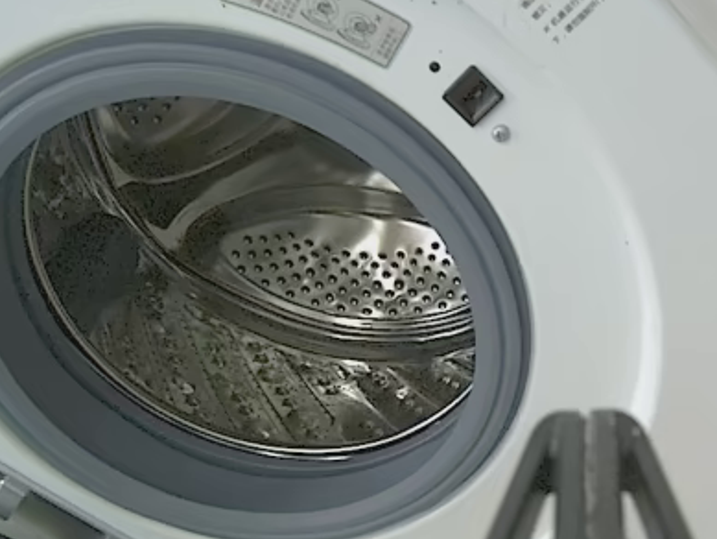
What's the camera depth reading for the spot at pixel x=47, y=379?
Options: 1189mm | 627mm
627mm
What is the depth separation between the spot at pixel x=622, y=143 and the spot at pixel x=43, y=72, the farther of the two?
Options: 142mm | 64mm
64mm
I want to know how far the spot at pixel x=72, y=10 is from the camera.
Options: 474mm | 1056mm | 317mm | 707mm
474mm
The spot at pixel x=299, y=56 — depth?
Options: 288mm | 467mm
467mm
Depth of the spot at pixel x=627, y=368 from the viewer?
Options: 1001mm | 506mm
506mm
